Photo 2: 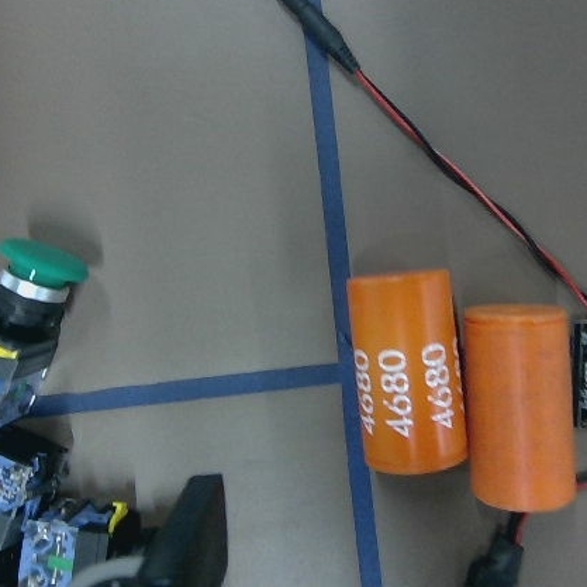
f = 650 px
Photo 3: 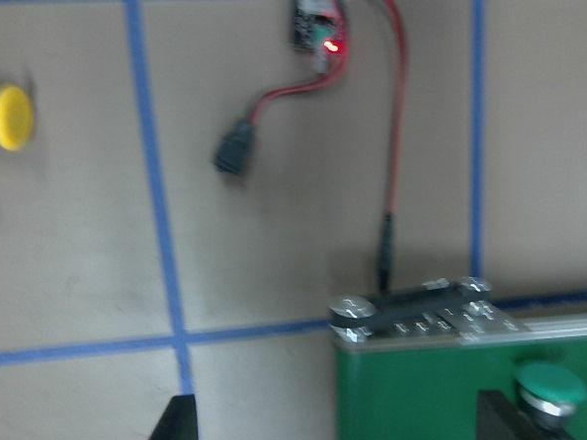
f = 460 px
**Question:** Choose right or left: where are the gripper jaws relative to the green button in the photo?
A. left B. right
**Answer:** A

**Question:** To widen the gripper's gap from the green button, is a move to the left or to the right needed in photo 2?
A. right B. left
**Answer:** A

